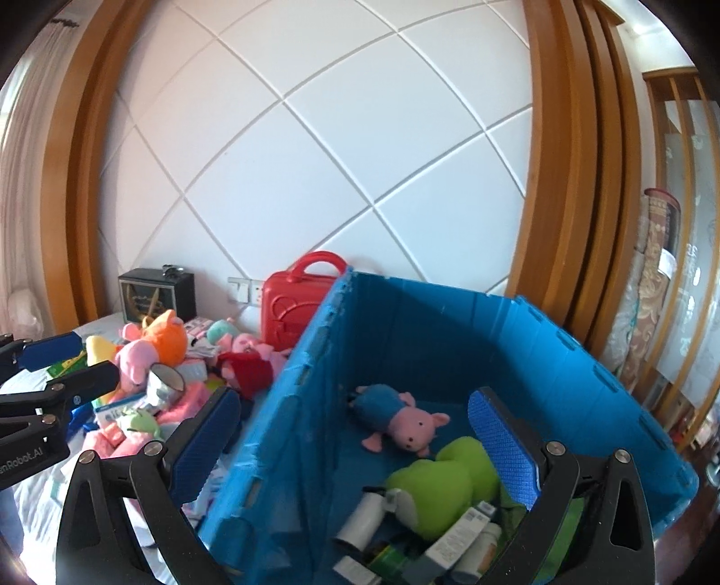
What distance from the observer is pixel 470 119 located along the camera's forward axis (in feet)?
1.980

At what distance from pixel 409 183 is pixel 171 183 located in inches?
28.81

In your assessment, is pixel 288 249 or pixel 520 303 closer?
pixel 520 303

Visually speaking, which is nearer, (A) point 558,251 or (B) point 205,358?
(B) point 205,358

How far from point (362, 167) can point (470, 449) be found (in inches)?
27.13

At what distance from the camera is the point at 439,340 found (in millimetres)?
582

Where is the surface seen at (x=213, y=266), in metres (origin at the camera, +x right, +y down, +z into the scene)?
(-0.437, -0.126, 0.773)

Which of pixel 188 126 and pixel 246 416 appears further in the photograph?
pixel 188 126

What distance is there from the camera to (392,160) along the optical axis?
663mm

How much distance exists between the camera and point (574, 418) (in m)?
0.277

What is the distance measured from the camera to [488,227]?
2.353ft

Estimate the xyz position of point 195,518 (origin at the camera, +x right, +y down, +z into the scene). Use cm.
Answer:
(-21.2, 27.9, 24.0)

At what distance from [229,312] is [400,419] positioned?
2.052 feet

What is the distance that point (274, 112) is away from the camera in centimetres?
61.1

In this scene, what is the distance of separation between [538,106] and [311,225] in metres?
0.753

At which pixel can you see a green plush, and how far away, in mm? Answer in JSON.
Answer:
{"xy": [441, 482], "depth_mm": 318}

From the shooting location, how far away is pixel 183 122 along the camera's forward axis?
1.977 ft

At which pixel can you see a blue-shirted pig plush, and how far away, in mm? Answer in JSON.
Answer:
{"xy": [396, 416], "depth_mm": 484}

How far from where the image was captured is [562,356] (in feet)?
1.129
